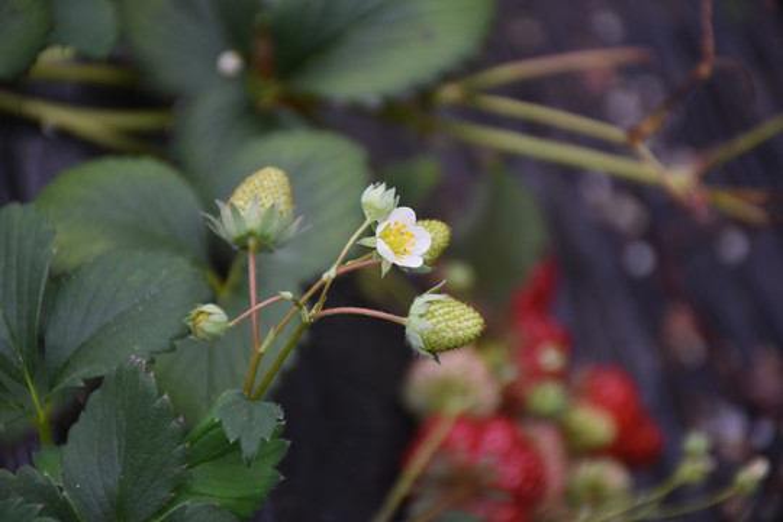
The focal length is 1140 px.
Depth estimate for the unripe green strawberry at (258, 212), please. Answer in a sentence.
The camera is 12.7 inches from the unripe green strawberry at (258, 212).
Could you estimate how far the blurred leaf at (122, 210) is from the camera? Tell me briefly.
Looks like 15.2 inches.
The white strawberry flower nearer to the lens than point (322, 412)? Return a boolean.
true
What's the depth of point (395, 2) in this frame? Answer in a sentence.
It's about 18.2 inches away.
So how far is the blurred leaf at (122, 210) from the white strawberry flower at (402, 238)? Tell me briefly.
Estimated: 4.5 inches.
